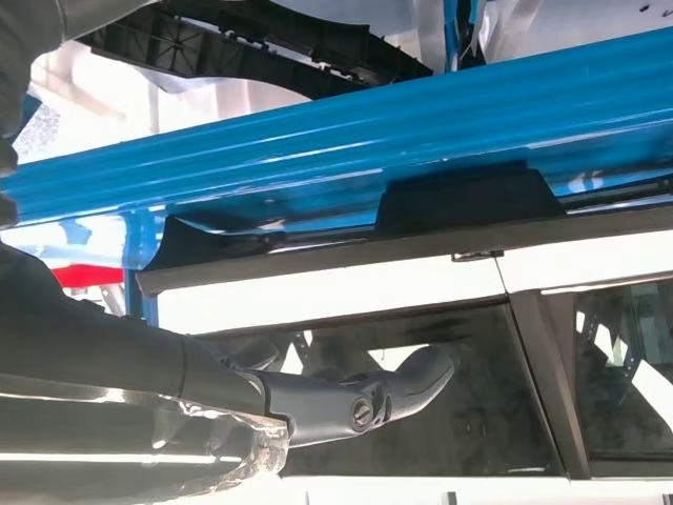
1. What's nearer the camera in this picture, point [513, 175] or point [664, 222]?
Point [664, 222].
2. Using depth, how far is point [211, 189] from point [79, 193]? Round it.
6 centimetres.
3. What's the camera's distance to point [274, 175]? Round it.
19 centimetres.
4. What's the camera depth reading for point [79, 193]? Round it.
21 centimetres.
5. I want to know how far point [40, 213] is from point [513, 175]. Round it.
21 centimetres.
